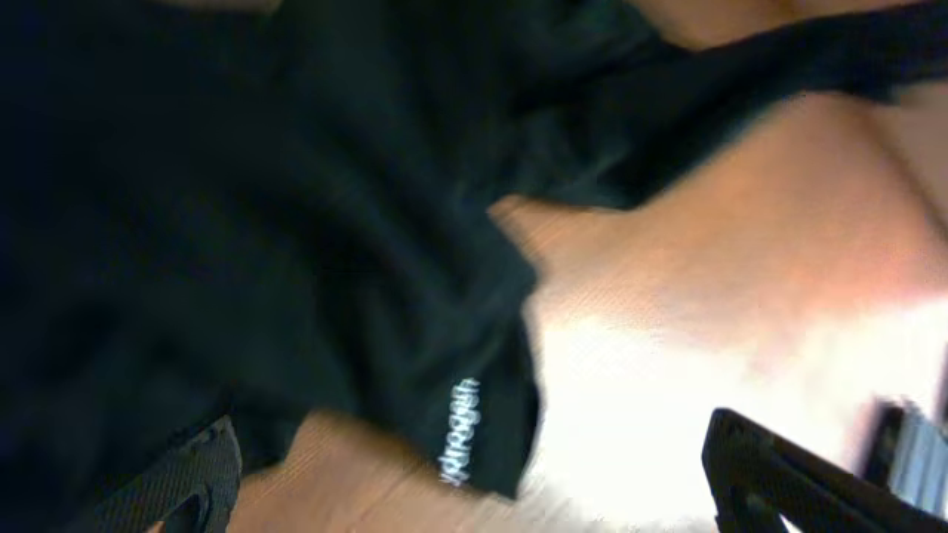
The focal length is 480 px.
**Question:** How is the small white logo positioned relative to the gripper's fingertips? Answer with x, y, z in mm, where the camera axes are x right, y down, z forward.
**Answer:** [-4, 23, 121]

